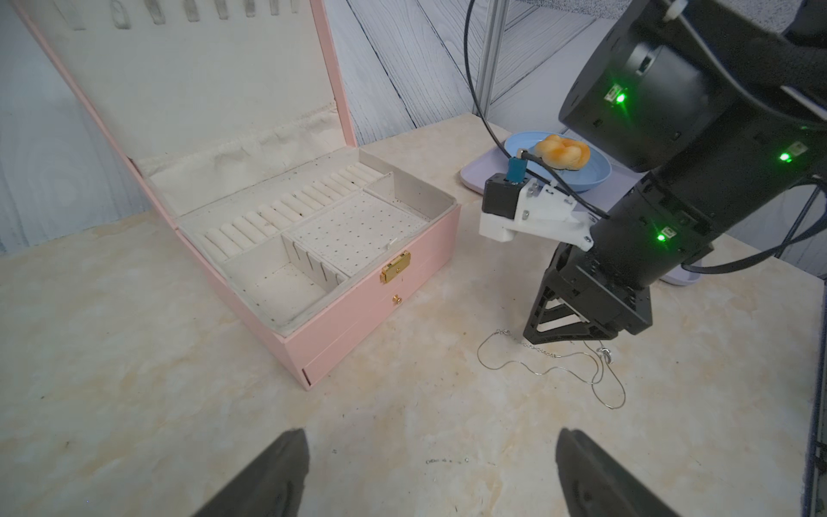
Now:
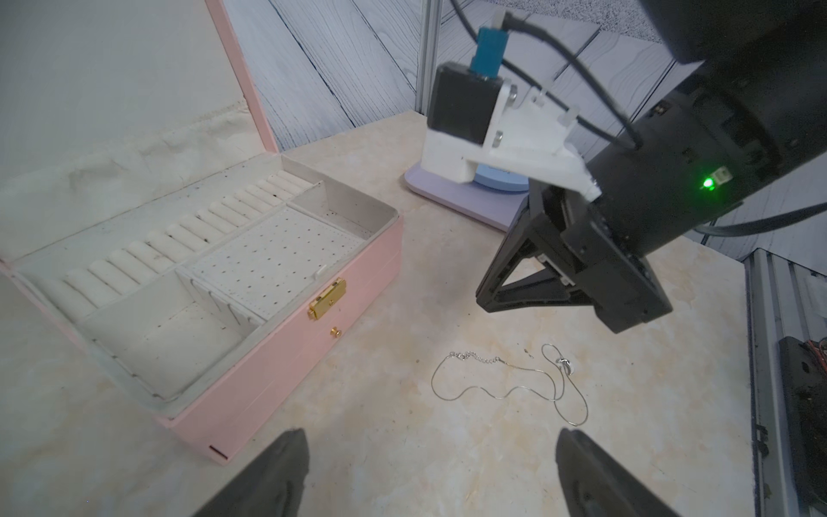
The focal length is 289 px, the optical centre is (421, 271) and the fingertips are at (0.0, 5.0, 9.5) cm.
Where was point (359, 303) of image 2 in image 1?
[418, 277]
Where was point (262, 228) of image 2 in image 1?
[344, 207]
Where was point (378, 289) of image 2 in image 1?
[433, 269]
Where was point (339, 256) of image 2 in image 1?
[406, 233]
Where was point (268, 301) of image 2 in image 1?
[350, 263]
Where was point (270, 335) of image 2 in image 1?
[353, 288]
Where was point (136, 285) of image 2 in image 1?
[253, 243]
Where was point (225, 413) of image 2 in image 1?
[315, 346]
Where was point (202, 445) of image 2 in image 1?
[298, 367]
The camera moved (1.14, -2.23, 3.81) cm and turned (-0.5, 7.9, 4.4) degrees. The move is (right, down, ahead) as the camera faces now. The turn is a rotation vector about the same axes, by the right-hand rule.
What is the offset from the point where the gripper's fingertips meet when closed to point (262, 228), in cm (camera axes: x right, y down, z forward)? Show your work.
Match in image 1: (344, 207)
Lens distortion: small
Corrected for the turn = (344, 207) rotated by (0.5, -7.9, -4.4) degrees = (294, 209)
Shift in x = 294 - 262 = 32 px
Pixels from centre = 294 - 421 = -127 px
Depth = (focal length · move right - pixels from centre · move ahead) / shift = (289 · 1.14 - (-127) · 3.81) / 32 = (329.46 - (-483.87)) / 32 = 813.33 / 32 = 25.4 cm
Right of the camera ≈ -14.0 cm
Down from the camera ≈ -3.6 cm
Offset = (right, down, depth) - fingertips = (-14.0, -3.6, 25.4) - (0.0, 5.0, 9.5) = (-14.0, -8.6, 15.9) cm
Between the fingers? no
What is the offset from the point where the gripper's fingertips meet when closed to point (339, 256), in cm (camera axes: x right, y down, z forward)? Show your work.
Match in image 1: (406, 233)
Lens distortion: small
Corrected for the turn = (406, 233) rotated by (0.5, -7.9, -4.4) degrees = (362, 233)
Shift in x = 362 - 339 = 23 px
Pixels from centre = 362 - 421 = -59 px
Depth = (focal length · move right - pixels from centre · move ahead) / shift = (289 · 1.14 - (-59) · 3.81) / 23 = (329.46 - (-224.79)) / 23 = 554.25 / 23 = 24.1 cm
Right of the camera ≈ -6.8 cm
Down from the camera ≈ -1.1 cm
Offset = (right, down, depth) - fingertips = (-6.8, -1.1, 24.1) - (0.0, 5.0, 9.5) = (-6.8, -6.1, 14.6) cm
Between the fingers? no
